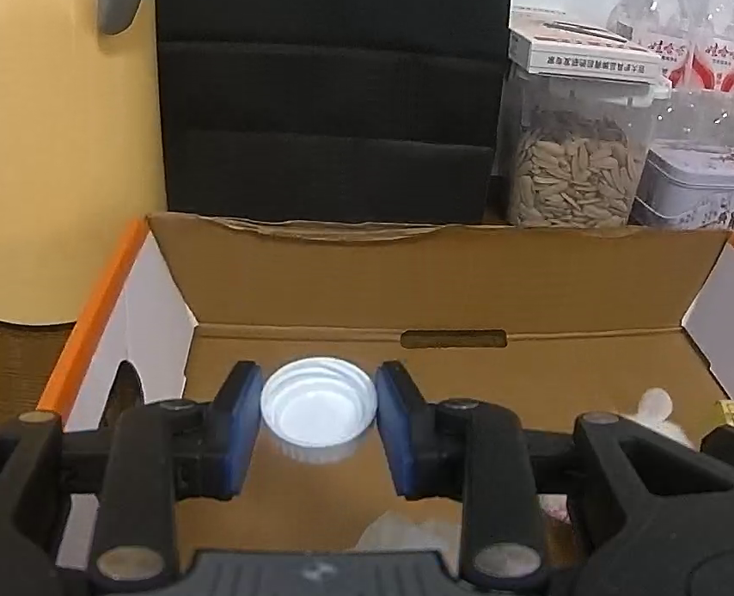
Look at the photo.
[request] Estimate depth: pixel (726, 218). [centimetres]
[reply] approximately 46.0 cm
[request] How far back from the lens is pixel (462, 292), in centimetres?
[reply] approximately 33.2 cm
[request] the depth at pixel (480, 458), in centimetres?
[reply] approximately 9.1 cm
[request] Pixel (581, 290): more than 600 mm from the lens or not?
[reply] no
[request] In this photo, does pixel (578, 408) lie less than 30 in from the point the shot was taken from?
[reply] yes
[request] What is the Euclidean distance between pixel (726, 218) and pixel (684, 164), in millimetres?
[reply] approximately 61 mm
